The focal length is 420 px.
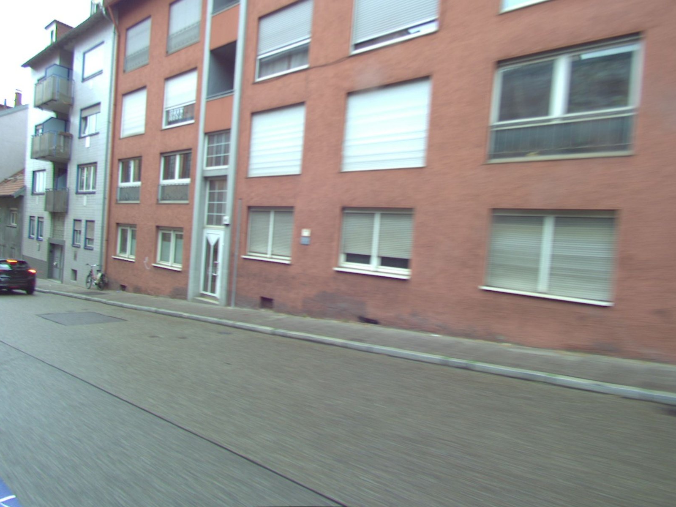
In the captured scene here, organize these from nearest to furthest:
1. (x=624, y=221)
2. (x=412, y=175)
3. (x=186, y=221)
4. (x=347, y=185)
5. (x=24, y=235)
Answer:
(x=624, y=221) → (x=412, y=175) → (x=347, y=185) → (x=186, y=221) → (x=24, y=235)

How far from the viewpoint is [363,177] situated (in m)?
9.86

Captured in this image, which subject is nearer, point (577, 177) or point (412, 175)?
point (577, 177)

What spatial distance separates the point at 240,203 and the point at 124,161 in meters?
8.46

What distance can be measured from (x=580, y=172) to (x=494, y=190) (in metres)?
1.37

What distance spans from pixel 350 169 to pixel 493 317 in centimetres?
456

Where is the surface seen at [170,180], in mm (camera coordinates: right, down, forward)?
(-6273, -2659, 15306)

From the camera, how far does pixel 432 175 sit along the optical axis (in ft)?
29.0

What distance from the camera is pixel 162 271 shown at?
15169 mm

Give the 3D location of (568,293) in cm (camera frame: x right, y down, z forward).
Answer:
(391, 65, 753)

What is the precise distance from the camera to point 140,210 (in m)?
16.3

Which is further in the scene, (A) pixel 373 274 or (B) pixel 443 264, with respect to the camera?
(A) pixel 373 274

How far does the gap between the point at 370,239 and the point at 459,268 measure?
227cm

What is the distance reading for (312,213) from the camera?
10.8 meters

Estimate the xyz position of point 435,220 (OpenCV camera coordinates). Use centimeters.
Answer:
(197, -66, 877)

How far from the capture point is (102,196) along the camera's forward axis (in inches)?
726

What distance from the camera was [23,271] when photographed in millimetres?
14949

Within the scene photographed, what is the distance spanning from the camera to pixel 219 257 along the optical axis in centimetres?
1341

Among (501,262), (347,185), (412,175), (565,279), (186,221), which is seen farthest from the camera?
(186,221)

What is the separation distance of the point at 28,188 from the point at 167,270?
57.8ft

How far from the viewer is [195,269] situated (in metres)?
13.9

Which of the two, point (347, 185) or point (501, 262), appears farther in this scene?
point (347, 185)

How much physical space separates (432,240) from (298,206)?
12.7 feet
